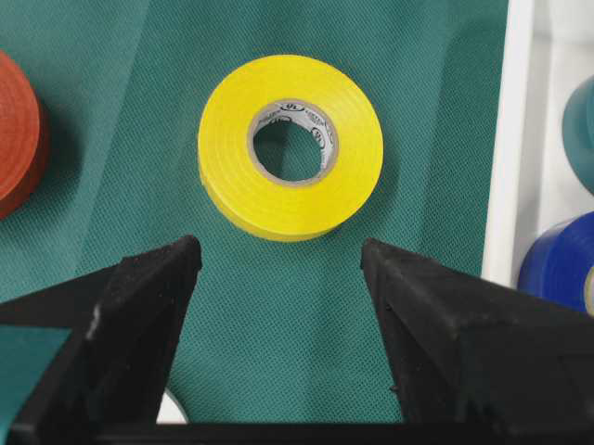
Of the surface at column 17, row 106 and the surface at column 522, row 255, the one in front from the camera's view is the surface at column 17, row 106.
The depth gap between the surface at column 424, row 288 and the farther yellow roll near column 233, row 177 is 0.120 m.
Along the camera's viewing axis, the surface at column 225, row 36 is 0.260 m out.
